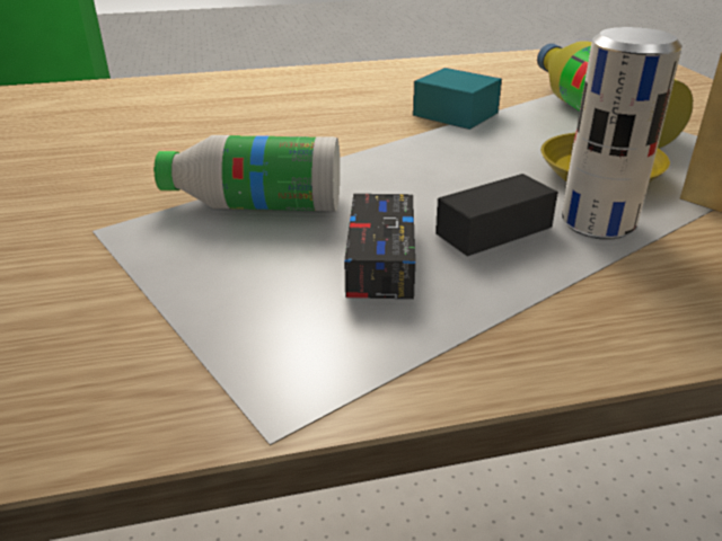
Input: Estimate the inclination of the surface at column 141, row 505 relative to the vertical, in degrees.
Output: 0°
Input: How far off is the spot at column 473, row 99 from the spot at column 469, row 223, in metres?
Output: 0.240 m
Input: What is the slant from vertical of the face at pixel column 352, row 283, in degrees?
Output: 0°
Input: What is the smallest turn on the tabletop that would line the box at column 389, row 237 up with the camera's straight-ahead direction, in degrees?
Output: 3°
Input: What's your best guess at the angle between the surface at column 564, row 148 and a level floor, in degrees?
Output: 46°
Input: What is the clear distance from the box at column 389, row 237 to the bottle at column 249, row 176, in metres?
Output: 0.015 m
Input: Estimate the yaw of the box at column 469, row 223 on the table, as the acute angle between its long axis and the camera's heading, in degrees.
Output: 60°
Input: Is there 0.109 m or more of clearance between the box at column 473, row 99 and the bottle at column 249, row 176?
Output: yep
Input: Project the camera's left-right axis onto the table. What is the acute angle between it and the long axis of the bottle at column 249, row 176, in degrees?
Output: 4°
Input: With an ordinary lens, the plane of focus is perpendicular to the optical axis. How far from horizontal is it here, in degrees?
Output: 57°
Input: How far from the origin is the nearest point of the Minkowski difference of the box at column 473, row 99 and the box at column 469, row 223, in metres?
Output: 0.167 m
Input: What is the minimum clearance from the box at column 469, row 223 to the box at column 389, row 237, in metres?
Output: 0.016 m
